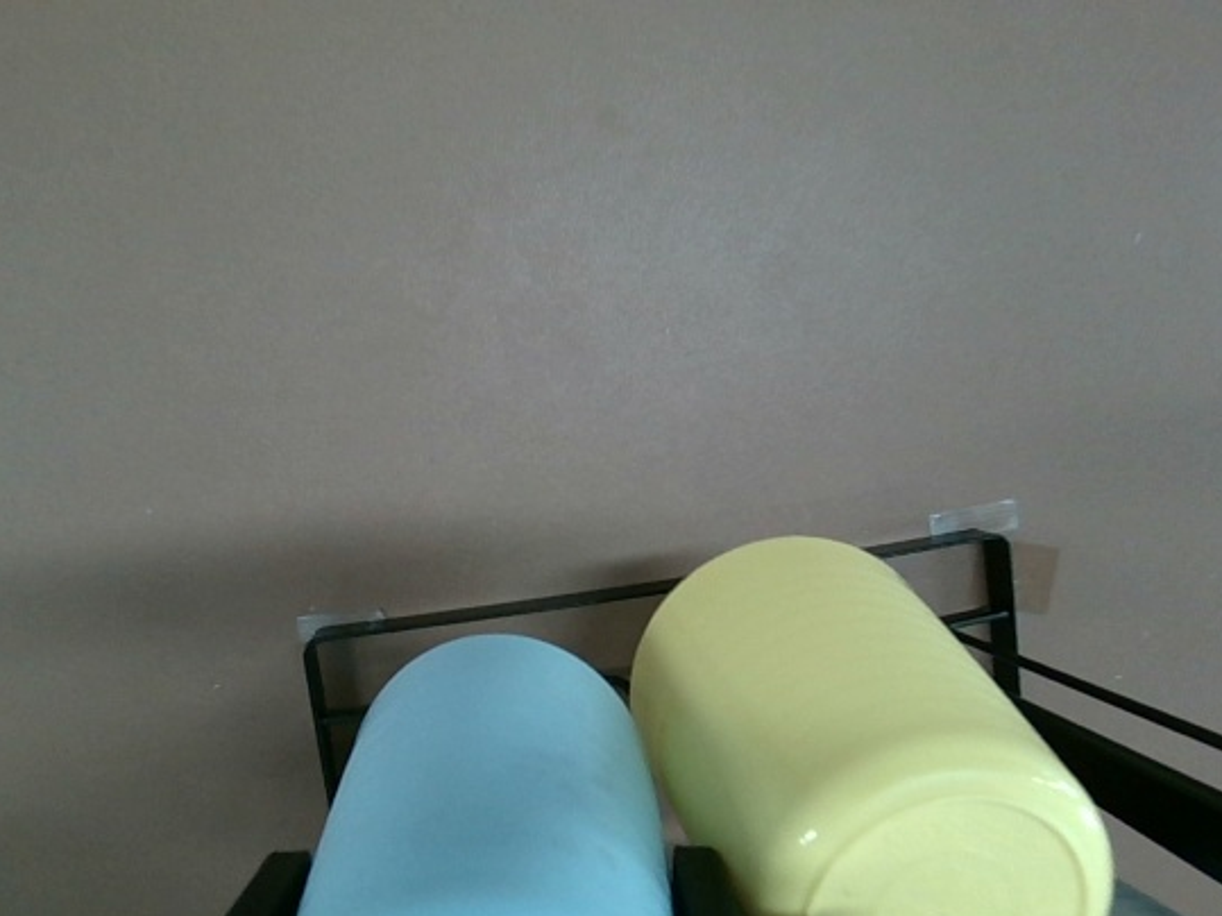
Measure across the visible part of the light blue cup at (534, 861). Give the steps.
Actual size ≈ 5.4 cm
Edge pixels: (316, 861), (663, 861)
Size in pixels = 663 - 316 = 347 px
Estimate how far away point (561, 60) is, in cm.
26.3
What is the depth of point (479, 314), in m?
0.272
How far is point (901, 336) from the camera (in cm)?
28.7
